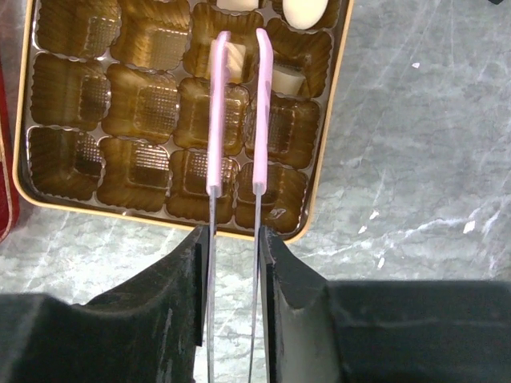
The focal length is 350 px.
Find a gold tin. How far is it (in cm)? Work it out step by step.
Location: (112, 135)
Opposite edges: (19, 94), (328, 122)
Apparent size = sqrt((328 - 19)^2 + (122 - 94)^2) = 310 px
Actual size ≈ 18.1 cm
Distance = focal length * actual size / apparent size = 350 * 18.1 / 310 = 20.4 cm
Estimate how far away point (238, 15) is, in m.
0.204
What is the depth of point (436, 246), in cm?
27.6
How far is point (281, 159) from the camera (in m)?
0.243
